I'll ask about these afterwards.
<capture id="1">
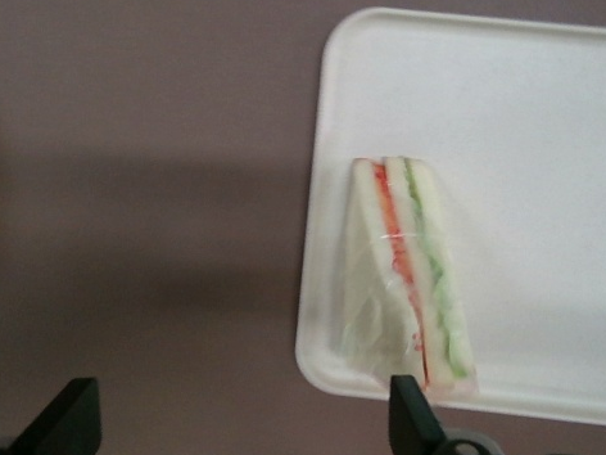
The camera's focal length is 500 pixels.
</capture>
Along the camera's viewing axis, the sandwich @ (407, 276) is 31 centimeters out.
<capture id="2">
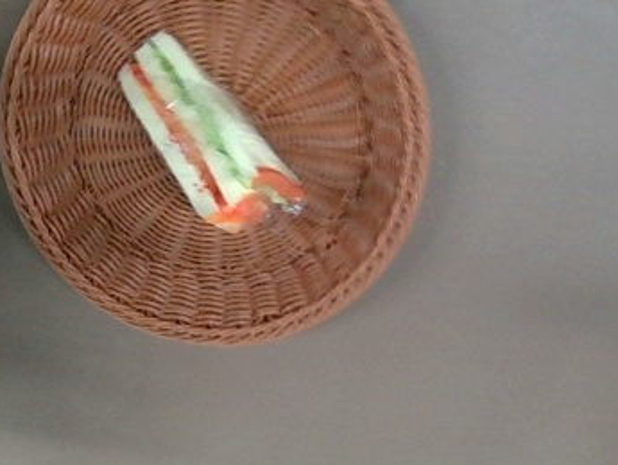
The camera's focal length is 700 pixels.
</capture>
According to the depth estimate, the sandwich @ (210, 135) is 42 centimeters from the camera.
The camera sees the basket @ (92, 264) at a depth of 51 centimeters.
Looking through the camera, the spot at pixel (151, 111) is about 45 centimeters away.
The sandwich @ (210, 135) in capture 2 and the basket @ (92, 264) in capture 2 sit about 16 centimeters from each other.
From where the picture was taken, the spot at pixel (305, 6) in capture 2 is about 48 centimeters away.
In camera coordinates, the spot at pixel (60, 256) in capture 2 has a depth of 50 centimeters.
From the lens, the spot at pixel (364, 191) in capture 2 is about 51 centimeters away.
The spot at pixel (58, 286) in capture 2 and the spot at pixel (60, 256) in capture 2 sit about 8 centimeters from each other.
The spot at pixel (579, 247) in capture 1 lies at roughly 34 centimeters from the camera.
